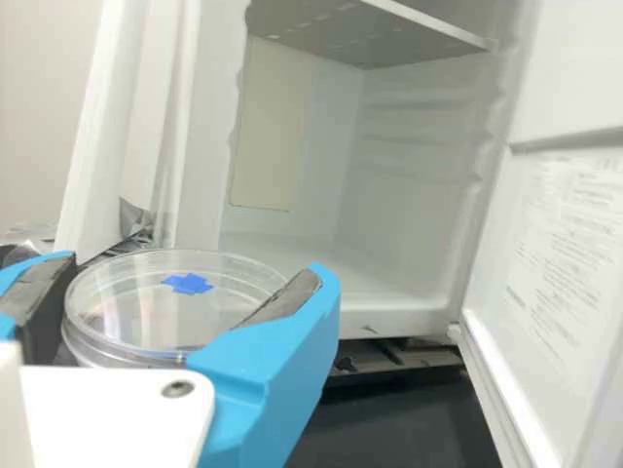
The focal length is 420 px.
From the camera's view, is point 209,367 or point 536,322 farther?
point 536,322

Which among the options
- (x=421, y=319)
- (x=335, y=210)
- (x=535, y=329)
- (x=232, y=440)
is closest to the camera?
(x=232, y=440)

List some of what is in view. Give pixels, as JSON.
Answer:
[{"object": "blue cross", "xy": [188, 285]}, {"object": "petri dish", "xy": [147, 316]}]

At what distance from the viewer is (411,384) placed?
1.440 feet

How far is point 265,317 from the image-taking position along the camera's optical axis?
0.094m

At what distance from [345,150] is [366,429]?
418 mm

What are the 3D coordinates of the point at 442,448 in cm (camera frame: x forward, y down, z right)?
(36.1, 18.0, 10.7)

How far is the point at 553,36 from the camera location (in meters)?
0.367

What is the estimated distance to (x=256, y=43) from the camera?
0.566 metres

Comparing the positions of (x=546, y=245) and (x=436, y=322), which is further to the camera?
(x=436, y=322)

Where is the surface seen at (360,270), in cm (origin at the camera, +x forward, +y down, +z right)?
(55.1, 4.8, 5.9)

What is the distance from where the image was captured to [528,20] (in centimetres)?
41.0

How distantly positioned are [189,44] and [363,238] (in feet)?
1.219

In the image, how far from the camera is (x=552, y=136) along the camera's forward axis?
330mm

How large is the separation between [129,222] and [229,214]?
9.55 inches

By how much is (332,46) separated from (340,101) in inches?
3.97

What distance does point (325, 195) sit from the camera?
2.192 feet

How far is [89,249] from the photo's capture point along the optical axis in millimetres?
322
